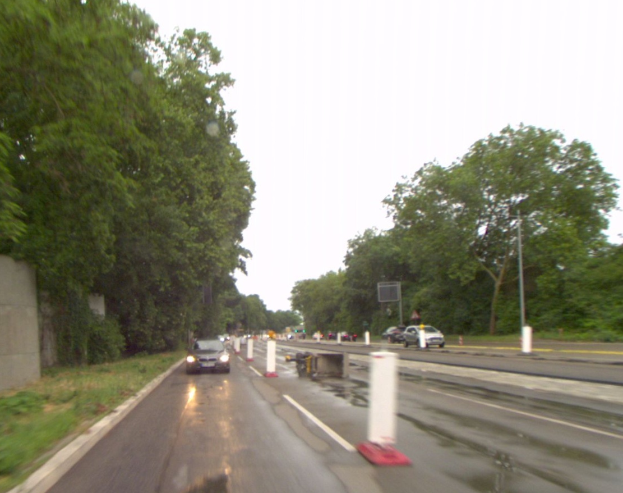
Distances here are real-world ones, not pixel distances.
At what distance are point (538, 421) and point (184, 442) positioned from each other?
5764 millimetres

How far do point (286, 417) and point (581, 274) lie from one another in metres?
36.8

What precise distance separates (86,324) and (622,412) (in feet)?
70.7

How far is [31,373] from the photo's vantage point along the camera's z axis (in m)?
14.4

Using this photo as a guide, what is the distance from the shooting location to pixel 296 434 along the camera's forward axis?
7757 millimetres

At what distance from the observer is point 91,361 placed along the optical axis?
24.3m

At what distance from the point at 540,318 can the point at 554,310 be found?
1066mm

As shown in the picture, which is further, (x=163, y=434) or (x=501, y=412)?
(x=501, y=412)

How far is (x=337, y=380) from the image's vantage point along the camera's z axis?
15.7 metres

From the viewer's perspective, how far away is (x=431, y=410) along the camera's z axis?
10041 mm

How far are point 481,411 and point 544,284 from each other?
35.1 metres

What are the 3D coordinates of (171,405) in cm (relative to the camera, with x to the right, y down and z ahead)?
(-336, 373, 1132)

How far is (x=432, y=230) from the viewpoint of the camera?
48371 mm

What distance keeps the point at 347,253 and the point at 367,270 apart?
4.91 m

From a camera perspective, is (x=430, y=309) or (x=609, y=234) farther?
(x=430, y=309)

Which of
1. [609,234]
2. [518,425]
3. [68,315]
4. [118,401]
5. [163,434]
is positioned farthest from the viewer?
[609,234]

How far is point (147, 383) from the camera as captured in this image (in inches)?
581

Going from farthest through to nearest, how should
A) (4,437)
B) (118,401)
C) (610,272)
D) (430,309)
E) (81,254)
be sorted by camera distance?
(430,309), (610,272), (81,254), (118,401), (4,437)

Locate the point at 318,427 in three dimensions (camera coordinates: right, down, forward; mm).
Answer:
(67, 3047, 8433)

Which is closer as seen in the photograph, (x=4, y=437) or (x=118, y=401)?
(x=4, y=437)

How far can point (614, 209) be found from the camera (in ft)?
150

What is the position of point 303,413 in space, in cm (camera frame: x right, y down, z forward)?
(-20, 324, 972)

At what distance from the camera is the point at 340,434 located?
25.6ft
